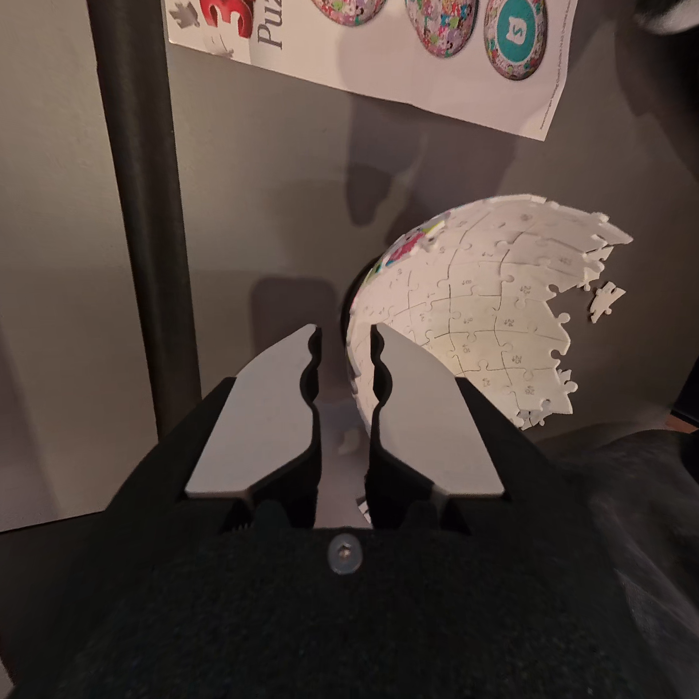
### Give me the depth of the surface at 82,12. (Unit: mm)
104 millimeters.

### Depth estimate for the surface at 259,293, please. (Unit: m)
0.159 meters.

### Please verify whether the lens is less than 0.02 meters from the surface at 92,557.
No.

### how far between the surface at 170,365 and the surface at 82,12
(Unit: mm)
138 millimeters.

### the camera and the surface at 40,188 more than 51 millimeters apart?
Yes.

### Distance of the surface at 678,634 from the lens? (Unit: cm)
16.6 centimeters.

